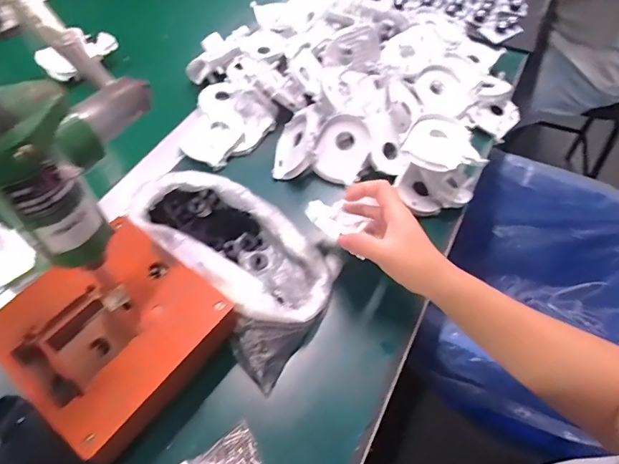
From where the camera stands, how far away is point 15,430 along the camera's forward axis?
34.8 centimetres

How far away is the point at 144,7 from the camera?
3.410ft

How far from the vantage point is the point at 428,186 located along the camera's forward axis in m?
0.492

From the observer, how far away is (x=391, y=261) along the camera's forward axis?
381 millimetres

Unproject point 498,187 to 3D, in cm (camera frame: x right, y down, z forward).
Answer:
(36.7, -8.7, 80.2)

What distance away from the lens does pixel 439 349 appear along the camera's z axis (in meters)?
0.585

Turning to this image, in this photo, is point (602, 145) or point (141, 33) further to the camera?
point (602, 145)

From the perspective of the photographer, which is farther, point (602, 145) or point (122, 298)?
point (602, 145)

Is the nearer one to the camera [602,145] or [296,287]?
[296,287]

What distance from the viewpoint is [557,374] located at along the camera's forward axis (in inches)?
14.33

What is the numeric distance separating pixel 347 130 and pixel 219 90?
0.206 m

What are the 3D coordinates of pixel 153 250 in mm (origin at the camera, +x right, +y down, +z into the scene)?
(-144, 18, 382)

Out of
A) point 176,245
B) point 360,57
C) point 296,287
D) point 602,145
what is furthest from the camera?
point 602,145

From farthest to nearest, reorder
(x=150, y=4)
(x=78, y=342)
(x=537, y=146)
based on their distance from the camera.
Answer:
(x=537, y=146) → (x=150, y=4) → (x=78, y=342)

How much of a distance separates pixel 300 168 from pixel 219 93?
18.6 centimetres

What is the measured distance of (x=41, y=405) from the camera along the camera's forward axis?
0.306m

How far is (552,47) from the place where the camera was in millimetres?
992

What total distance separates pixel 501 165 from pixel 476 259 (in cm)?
28.1

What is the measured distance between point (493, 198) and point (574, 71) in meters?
0.412

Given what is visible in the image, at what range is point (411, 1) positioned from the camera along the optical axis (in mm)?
751

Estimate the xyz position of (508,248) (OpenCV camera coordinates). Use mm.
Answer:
(436, 35, 909)

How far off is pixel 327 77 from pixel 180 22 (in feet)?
2.600

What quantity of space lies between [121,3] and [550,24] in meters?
1.038
